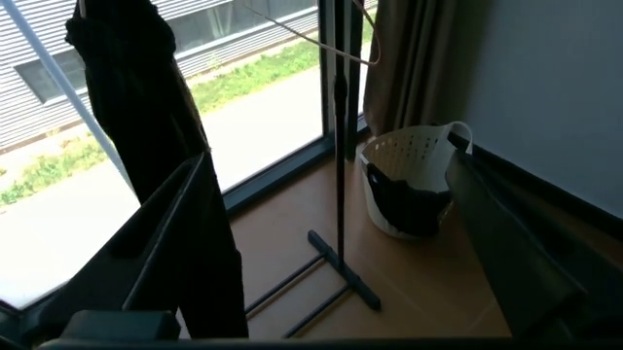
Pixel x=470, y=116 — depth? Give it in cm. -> 148.0 cm.
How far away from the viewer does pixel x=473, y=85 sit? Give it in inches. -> 54.7 in.
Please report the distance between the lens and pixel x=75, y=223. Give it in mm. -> 1180 mm.
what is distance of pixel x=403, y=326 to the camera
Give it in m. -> 1.077 m.
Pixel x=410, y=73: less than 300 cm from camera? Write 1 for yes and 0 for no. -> 1
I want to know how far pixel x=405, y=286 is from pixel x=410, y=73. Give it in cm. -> 84.3 cm.
